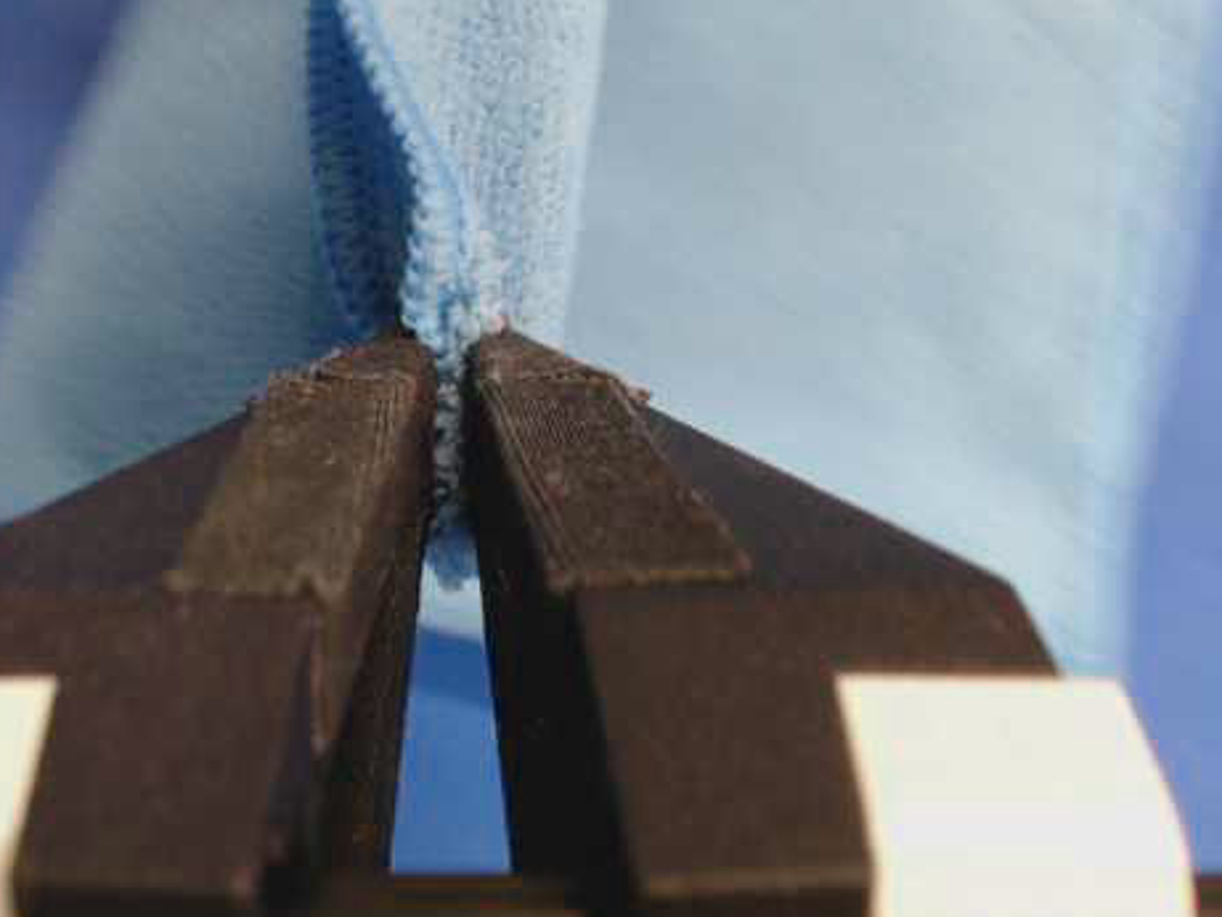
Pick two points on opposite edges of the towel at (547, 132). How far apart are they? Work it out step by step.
True span ≈ 17.5 cm
Endpoints: (101, 71), (1196, 222)
Span in the image = sqrt((1196 - 101)^2 + (222 - 71)^2) = 1105 px
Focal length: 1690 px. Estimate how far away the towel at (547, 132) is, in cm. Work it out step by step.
Depth = focal length * true span / span in the image = 1690 * 17.5 / 1105 = 26.8 cm
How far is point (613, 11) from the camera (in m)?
0.266
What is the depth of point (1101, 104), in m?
0.263
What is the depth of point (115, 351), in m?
0.250
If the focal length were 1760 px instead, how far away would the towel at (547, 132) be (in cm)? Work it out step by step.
Depth = focal length * true span / span in the image = 1760 * 17.5 / 1105 = 27.9 cm
